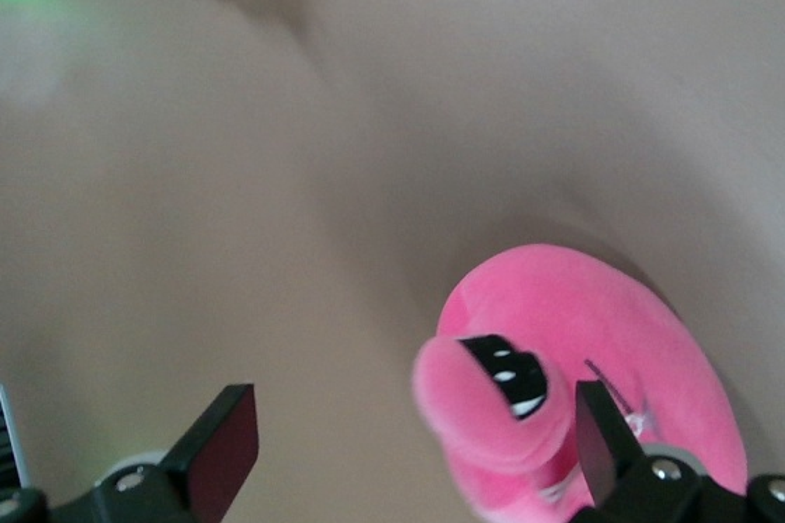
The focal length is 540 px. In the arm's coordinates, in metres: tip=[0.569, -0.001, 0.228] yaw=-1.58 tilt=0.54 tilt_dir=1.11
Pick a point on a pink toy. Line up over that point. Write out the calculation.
Pink toy: at (540, 320)
Spot straight below the gripper: (485, 360)
Error right in the picture ≈ 0.005 m
Error up in the picture ≈ 0.009 m
Picture right, in the arm's axes = (cos(yaw), sin(yaw)) = (cos(-1.58), sin(-1.58)) = (-0.009, -1.000)
Picture up, in the arm's axes = (-sin(yaw), cos(yaw)) = (1.000, -0.009)
Move = error right · picture right + error up · picture up = 0.005 · (-0.009, -1.000) + 0.009 · (1.000, -0.009) = (0.009, -0.005) m
New position = tip + move = (0.569, -0.001) + (0.009, -0.005) = (0.578, -0.006) m
Distance to move = √(0.009² + (-0.005)²) = 0.010 m
Lined up to begin with (within 0.02 m)? 0.010 < 0.02, so yes
